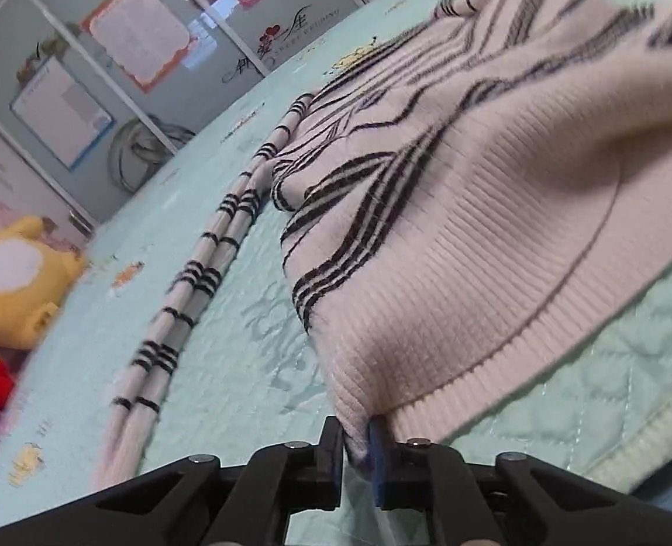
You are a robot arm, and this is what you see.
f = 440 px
- Pick the nearer of pixel (433, 289) and pixel (228, 363).
- Pixel (433, 289).
- Pick the nearer of pixel (290, 134) and pixel (155, 222).
- Pixel (290, 134).
- Pick the nearer of pixel (483, 232) and pixel (266, 61).
- Pixel (483, 232).
